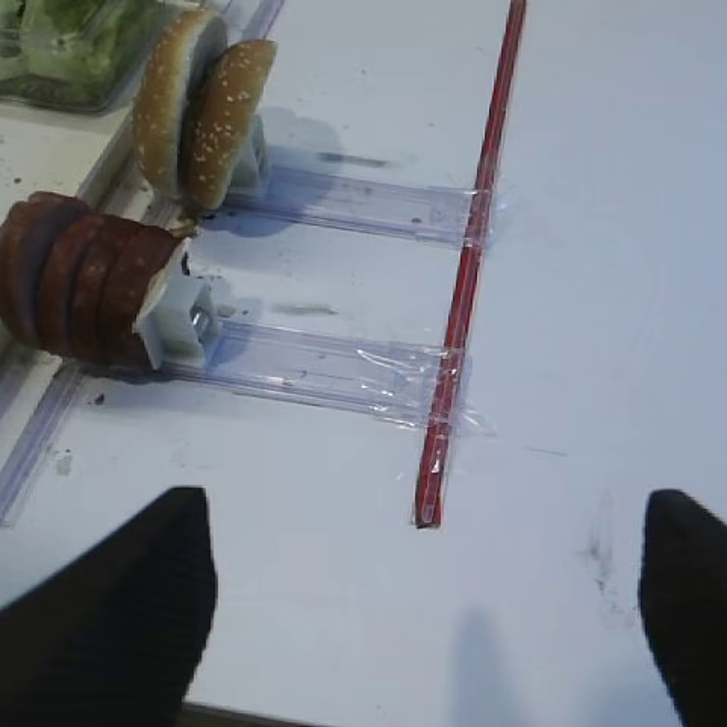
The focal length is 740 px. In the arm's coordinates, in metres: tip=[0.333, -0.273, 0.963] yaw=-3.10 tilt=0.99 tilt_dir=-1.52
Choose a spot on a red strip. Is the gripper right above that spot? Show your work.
Red strip: pixel (468, 258)
Where the gripper would land: (425, 713)
Gap right in the picture ~ 0.019 m
Gap up in the picture ~ 0.203 m
Picture right, in the arm's axes = (cos(yaw), sin(yaw)) = (cos(-3.10), sin(-3.10)) = (-0.999, -0.042)
Picture up, in the arm's axes = (-sin(yaw), cos(yaw)) = (0.042, -0.999)
Move = gap right * picture right + gap up * picture up = 0.019 * (-0.999, -0.042) + 0.203 * (0.042, -0.999) = (-0.010, -0.204) m
Goal = tip + move = (0.333, -0.273) + (-0.010, -0.204) = (0.323, -0.477) m
Distance to move = sqrt((-0.010)**2 + (-0.204)**2) = 0.204 m
Lined up (within 0.02 m)? 0.204 >= 0.02, so no
